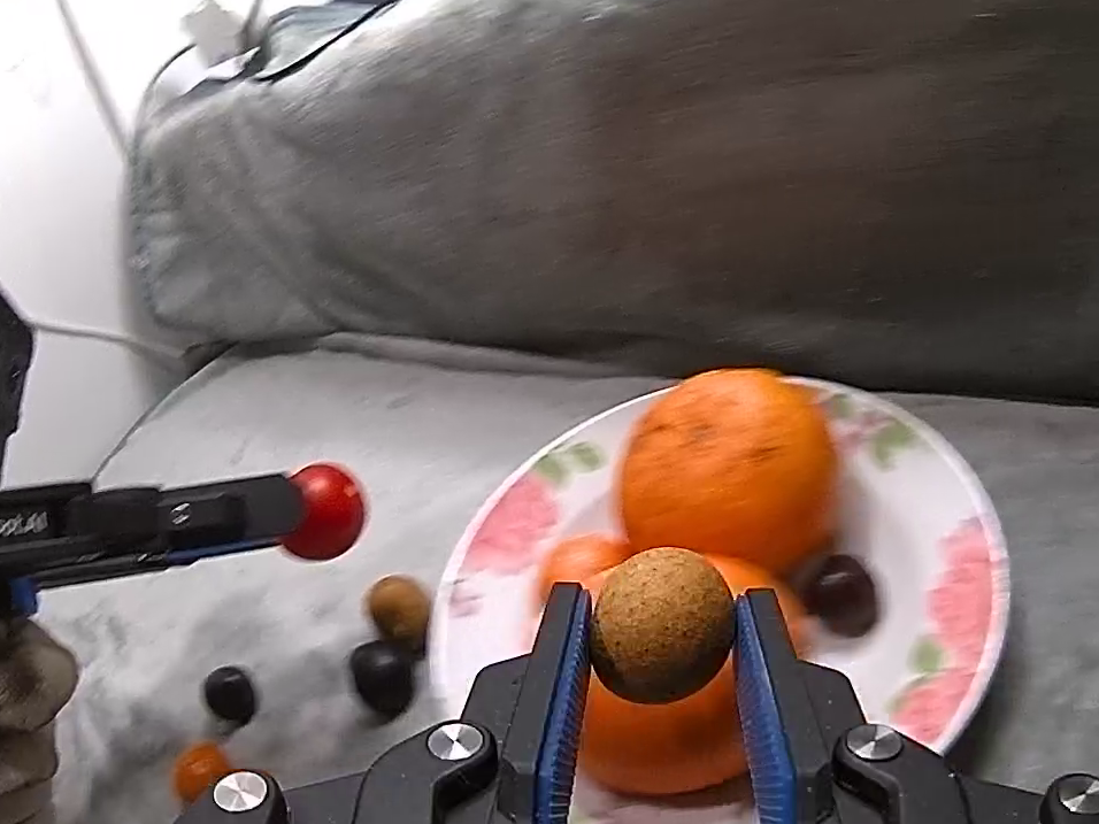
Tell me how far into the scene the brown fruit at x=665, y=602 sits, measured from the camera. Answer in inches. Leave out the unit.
4.4
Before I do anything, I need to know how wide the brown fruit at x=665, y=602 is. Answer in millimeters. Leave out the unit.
23
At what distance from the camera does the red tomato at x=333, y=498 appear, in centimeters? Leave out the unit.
19.8
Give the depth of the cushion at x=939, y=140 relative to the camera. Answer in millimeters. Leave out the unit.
216
